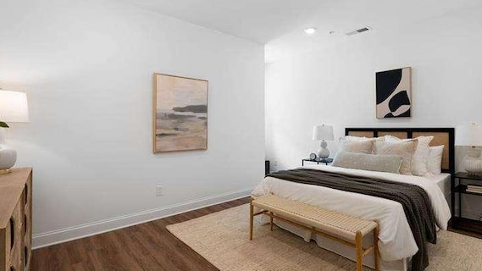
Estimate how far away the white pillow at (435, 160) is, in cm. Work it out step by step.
Endpoints: (436, 145), (433, 175)
Real span ≈ 39.0 cm
Span in pixels = √((436 - 433)² + (175 - 145)²) = 30 px
Focal length ≈ 240 px
Depth = focal length × real span / span in pixels = 240 × 39.0 / 30 = 312.0 cm
